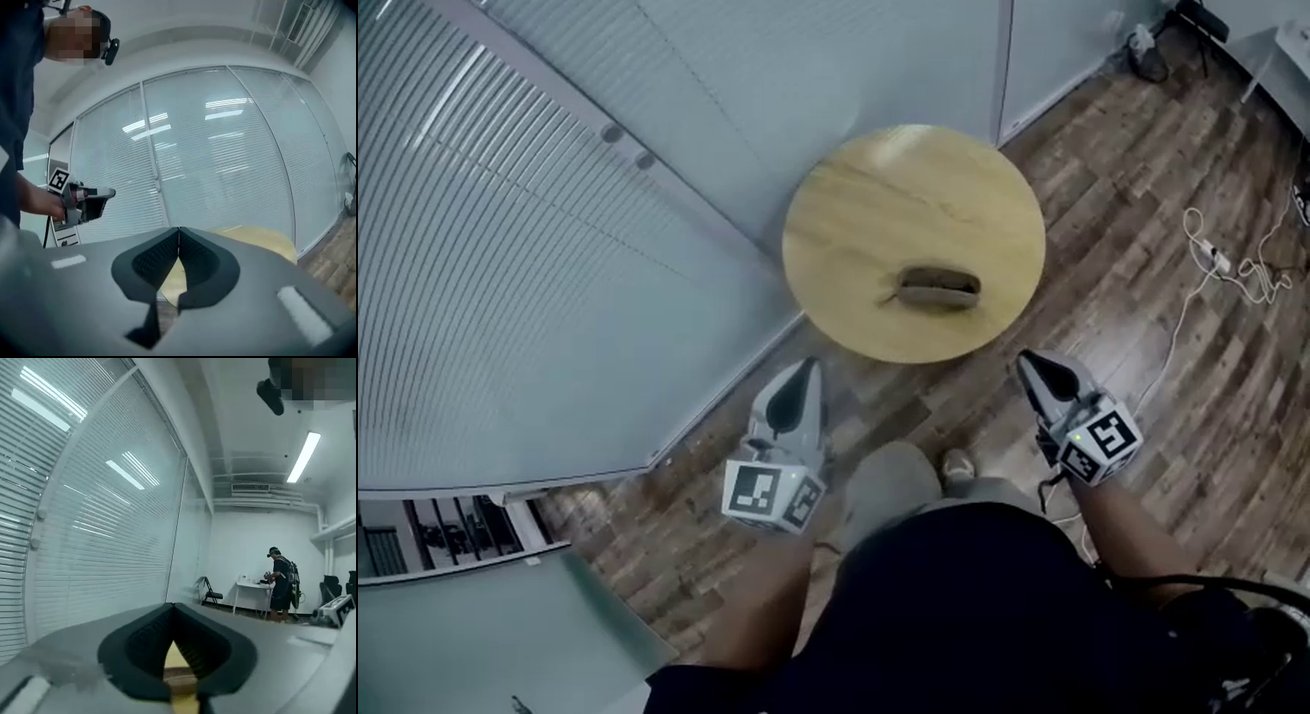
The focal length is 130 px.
pixel (x=201, y=518) distance from lens - 2.34 meters.
the person at (x=282, y=581) to pixel (x=209, y=529) straight line - 1.97 meters.
the person at (x=282, y=581) camera distance - 2.09 meters.
estimated depth of pixel (x=172, y=501) - 1.30 meters.
